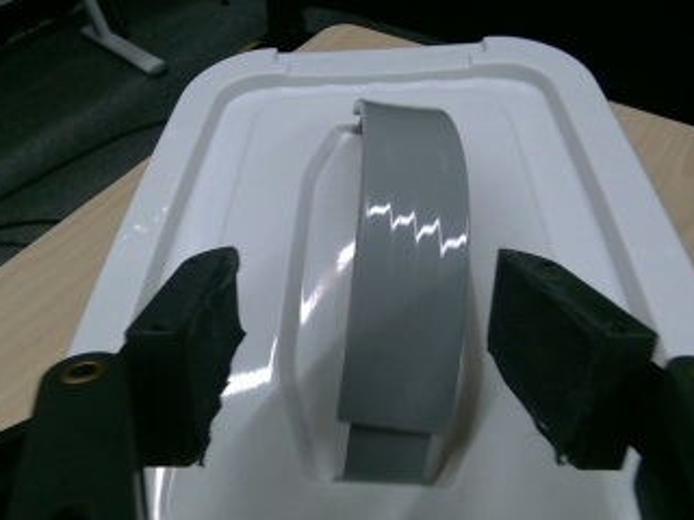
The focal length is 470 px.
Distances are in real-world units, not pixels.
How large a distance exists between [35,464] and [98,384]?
0.045 feet

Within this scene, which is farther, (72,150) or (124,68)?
(124,68)

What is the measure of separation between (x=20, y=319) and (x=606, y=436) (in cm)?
33.1

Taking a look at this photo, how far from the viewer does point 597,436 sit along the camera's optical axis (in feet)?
0.246

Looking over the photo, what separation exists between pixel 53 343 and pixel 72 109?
1531mm

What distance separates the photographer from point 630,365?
70 mm

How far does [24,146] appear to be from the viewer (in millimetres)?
1399

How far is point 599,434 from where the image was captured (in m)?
0.075

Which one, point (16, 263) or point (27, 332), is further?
point (16, 263)

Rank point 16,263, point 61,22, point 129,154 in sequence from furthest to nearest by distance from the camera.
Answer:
point 61,22 > point 129,154 > point 16,263

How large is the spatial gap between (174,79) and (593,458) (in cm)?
175.5

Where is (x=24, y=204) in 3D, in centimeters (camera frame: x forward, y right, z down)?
(125.0, -88.9, -15.3)

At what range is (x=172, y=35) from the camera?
69.37 inches

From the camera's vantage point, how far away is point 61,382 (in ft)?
0.194

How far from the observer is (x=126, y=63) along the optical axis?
1.660 meters

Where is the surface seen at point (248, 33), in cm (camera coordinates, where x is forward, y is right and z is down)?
(173.3, -37.0, -84.5)

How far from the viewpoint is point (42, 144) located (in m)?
1.405
